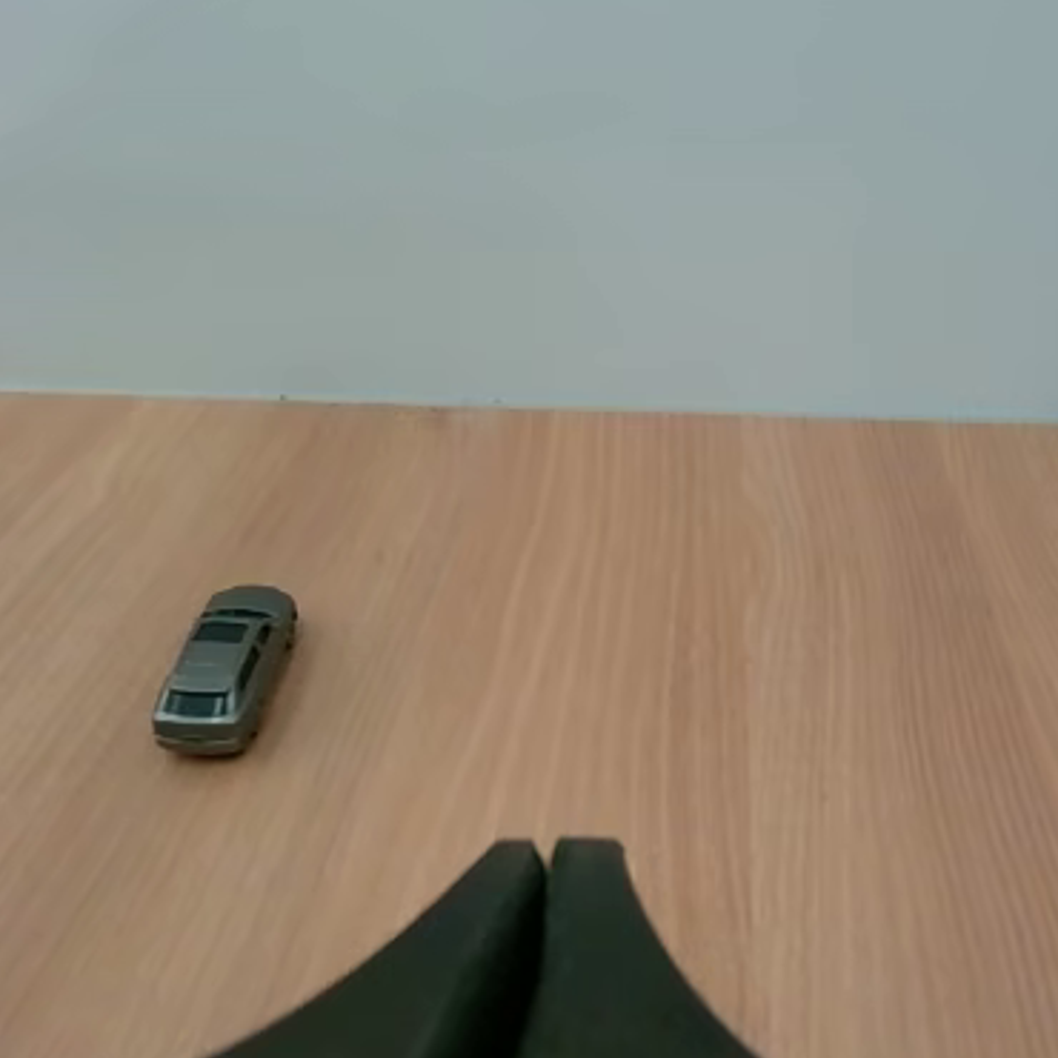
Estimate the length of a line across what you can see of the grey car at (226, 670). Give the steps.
True span ≈ 2.7 cm
Edges: (180, 651), (273, 689)
Span in pixels = √((273 − 180)² + (689 − 651)²) = 100 px
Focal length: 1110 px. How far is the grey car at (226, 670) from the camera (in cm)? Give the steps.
Depth = focal length × true span / span in pixels = 1110 × 2.7 / 100 = 30.0 cm
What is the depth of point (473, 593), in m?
0.375
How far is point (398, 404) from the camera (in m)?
0.489
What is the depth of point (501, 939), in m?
0.090
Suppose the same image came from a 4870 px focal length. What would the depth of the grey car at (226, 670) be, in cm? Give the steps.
Depth = focal length × true span / span in pixels = 4870 × 2.7 / 100 = 131.5 cm
